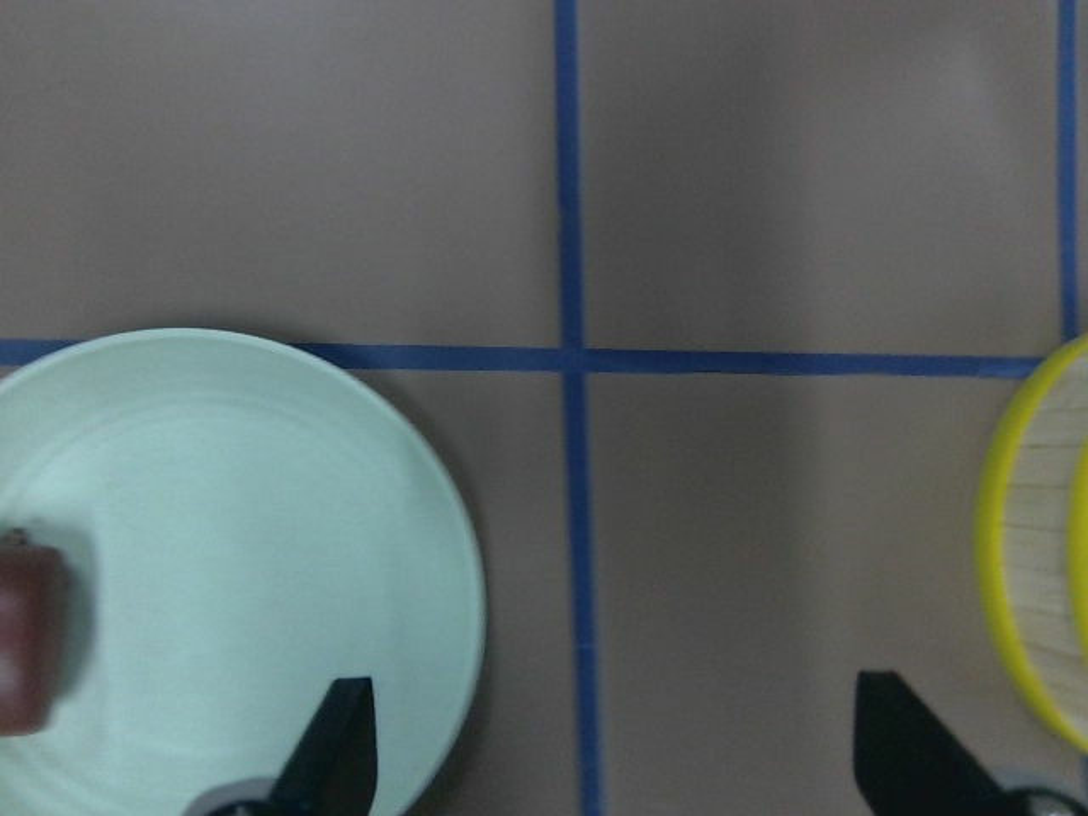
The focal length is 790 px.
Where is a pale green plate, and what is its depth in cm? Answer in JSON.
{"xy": [262, 531], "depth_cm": 29.7}
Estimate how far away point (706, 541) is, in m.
0.333
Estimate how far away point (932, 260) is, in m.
0.360
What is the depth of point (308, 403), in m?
0.295
